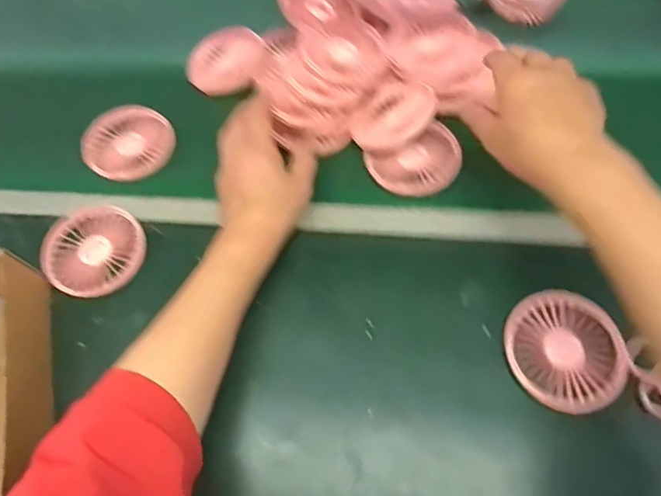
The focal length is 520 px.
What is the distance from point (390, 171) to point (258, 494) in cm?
30.6

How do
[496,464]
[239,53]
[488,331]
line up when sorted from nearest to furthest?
[496,464]
[488,331]
[239,53]

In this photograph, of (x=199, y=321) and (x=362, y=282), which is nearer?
(x=199, y=321)

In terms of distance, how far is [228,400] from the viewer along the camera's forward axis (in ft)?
1.360

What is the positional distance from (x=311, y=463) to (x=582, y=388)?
0.217 metres

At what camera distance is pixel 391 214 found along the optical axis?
481mm

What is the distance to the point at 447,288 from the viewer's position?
17.30 inches

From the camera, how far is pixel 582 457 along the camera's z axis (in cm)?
36.4

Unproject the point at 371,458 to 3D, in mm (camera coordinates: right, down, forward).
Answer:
(32, 163, 400)

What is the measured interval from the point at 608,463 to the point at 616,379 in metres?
0.064

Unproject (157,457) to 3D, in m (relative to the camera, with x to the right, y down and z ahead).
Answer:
(-0.101, 0.122, 0.301)

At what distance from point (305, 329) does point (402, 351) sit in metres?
0.082

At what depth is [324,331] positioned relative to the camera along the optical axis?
1.417ft

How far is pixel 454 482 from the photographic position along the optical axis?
1.249 ft

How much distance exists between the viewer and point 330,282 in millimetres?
446

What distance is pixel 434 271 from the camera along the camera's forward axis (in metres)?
0.448

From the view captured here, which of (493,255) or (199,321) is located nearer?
(199,321)

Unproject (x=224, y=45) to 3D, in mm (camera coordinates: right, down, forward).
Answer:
(-123, -236, 601)

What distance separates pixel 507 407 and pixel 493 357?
0.039 metres

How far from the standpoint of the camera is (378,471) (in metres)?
0.396

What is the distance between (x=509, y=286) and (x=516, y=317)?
2.7cm

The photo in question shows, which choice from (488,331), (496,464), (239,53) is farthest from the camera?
(239,53)
